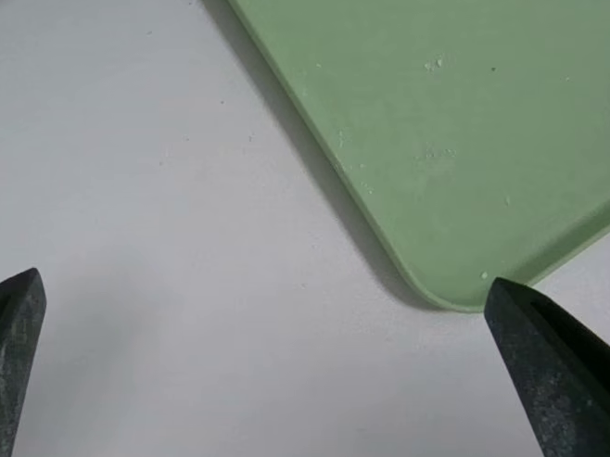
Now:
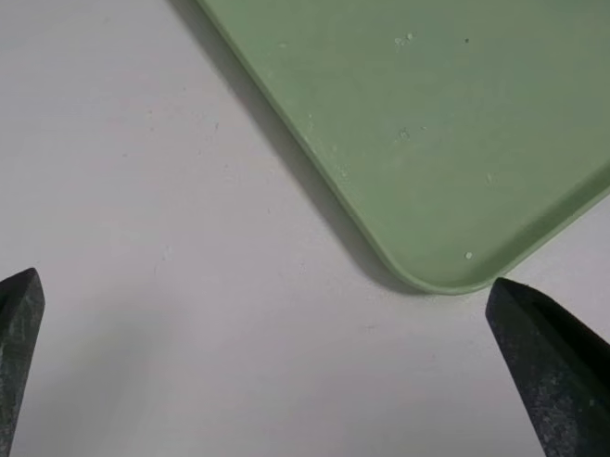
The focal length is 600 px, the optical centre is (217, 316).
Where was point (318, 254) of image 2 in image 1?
[341, 266]
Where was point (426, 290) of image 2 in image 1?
[443, 307]
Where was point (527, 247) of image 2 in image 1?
[545, 267]
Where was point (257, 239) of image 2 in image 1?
[283, 250]
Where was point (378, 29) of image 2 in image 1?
[409, 50]
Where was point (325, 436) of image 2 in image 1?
[340, 440]
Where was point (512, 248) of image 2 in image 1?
[529, 269]
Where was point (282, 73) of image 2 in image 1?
[314, 89]
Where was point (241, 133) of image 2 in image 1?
[272, 145]
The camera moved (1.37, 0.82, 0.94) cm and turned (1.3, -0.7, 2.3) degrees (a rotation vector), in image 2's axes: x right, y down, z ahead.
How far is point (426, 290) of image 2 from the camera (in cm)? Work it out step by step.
In image 1: (443, 307)
Lens distortion: small
Without the rotation = (443, 307) rotated by (-1.3, 0.7, -2.3) degrees = (451, 311)
Disparity in x = 451 - 426 = 25 px
Pixels from centre = 451 - 217 = 234 px
Depth = (focal length * move right - pixels from centre * move ahead) / disparity = (600 * 1.37 - 234 * 0.94) / 25 = (822 - 219.96) / 25 = 602.04 / 25 = 24.1 cm
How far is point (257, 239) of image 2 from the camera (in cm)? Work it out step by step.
In image 1: (283, 250)
Lens distortion: small
Without the rotation = (283, 250) rotated by (-1.3, 0.7, -2.3) degrees = (288, 261)
Disparity in x = 288 - 257 = 31 px
Pixels from centre = 288 - 217 = 71 px
Depth = (focal length * move right - pixels from centre * move ahead) / disparity = (600 * 1.37 - 71 * 0.94) / 31 = (822 - 66.74) / 31 = 755.26 / 31 = 24.4 cm
